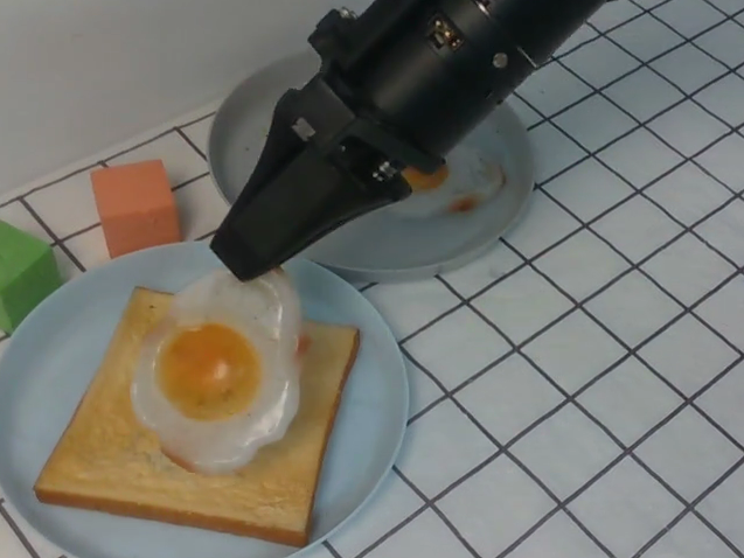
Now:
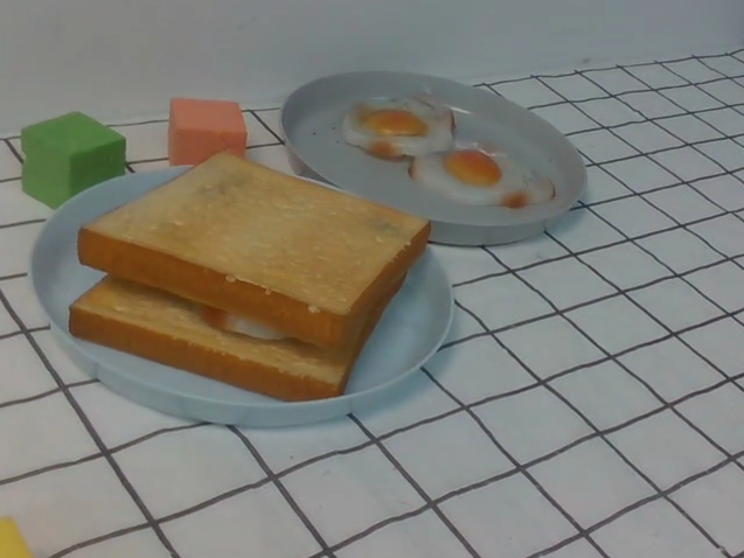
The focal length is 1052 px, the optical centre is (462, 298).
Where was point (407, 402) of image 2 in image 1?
[374, 509]
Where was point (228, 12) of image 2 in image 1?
[135, 46]
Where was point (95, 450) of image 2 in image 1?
out of view
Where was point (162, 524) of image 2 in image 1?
out of view
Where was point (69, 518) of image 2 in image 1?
out of view
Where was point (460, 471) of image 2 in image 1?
out of view
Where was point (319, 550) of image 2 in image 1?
out of view
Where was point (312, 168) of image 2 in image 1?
hidden
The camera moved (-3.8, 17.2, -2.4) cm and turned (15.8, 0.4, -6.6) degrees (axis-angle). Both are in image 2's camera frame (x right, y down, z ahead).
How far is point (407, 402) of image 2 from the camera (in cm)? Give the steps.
Match in image 1: (374, 509)
Lens distortion: small
Corrected for the turn = (374, 509) rotated by (-15.8, -0.4, 6.6) degrees = (313, 823)
Parallax in y = 823 - 402 = 421 px
Pixels from centre = 823 - 298 = 525 px
Depth = (focal length · move down - pixels from centre · move ahead) / parallax = (1052 · 17.2 - 525 · (-2.4)) / 421 = (18094.4 - (-1260)) / 421 = 19354.4 / 421 = 46.0 cm
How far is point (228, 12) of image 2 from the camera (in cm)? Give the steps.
Match in image 1: (135, 46)
Lens distortion: small
Corrected for the turn = (135, 46) rotated by (-15.8, -0.4, 6.6) degrees = (151, 305)
Parallax in y = 305 - 12 = 293 px
Pixels from centre = 305 - 298 = 7 px
Depth = (focal length · move down - pixels from centre · move ahead) / parallax = (1052 · 17.2 - 7 · (-2.4)) / 293 = (18094.4 - (-16.8)) / 293 = 18111.2 / 293 = 61.8 cm
